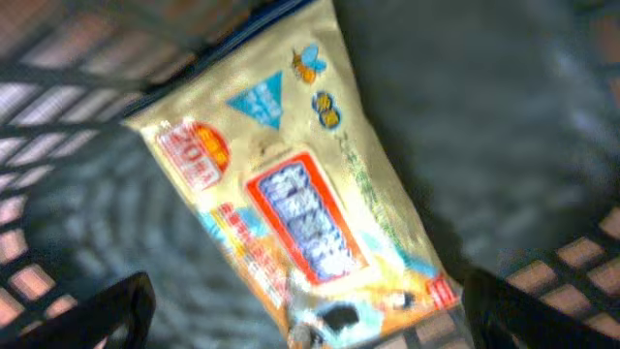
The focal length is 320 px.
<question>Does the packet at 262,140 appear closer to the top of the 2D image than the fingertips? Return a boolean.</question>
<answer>True.</answer>
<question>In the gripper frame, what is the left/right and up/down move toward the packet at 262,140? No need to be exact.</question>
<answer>Approximately 3 cm left and 1 cm up.</answer>
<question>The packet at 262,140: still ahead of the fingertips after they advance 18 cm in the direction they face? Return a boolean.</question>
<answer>false</answer>
